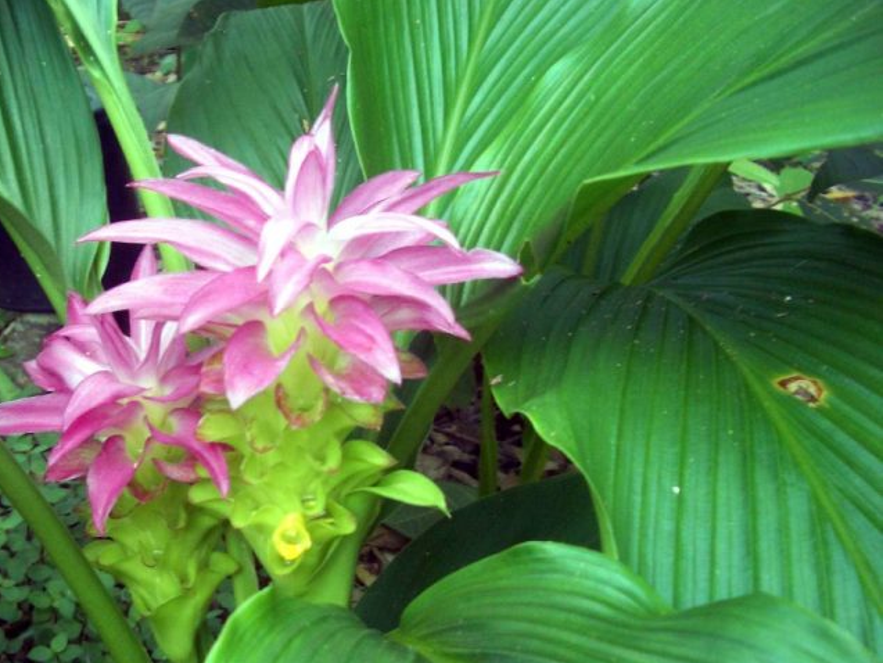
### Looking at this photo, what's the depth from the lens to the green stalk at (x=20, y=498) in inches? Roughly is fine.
24 inches

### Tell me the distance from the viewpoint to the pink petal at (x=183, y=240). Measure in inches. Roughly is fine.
21 inches

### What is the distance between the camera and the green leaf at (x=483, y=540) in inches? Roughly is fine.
27 inches

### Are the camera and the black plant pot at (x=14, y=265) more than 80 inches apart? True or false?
False

